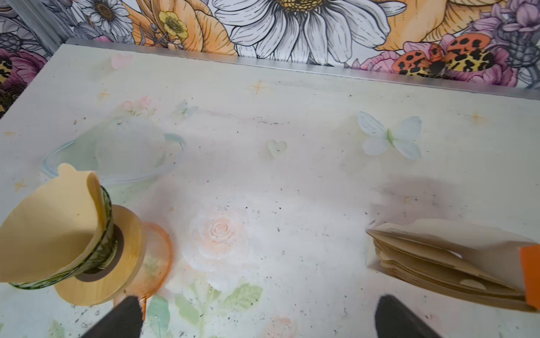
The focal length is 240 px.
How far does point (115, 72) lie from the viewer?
0.526 meters

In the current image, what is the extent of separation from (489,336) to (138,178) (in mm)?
524

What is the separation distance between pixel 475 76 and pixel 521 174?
193mm

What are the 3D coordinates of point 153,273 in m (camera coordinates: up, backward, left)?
(-0.130, -0.311, 0.155)

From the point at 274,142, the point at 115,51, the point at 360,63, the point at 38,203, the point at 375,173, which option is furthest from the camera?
the point at 115,51

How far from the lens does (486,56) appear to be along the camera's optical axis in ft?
1.419

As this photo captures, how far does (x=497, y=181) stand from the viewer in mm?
373

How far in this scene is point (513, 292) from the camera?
0.750 ft

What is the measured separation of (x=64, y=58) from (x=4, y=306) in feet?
1.653

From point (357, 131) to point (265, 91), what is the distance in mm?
185

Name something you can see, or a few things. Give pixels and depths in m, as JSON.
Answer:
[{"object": "filter pack", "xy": [457, 264], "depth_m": 0.259}]

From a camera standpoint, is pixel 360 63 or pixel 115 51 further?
pixel 115 51

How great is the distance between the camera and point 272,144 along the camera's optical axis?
0.421 metres

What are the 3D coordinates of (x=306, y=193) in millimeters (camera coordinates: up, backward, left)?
(-37, -379, -56)

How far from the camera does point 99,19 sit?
555 mm

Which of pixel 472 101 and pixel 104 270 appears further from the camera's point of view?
pixel 472 101

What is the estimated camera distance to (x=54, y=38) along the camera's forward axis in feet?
1.988

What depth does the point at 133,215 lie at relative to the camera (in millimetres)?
272
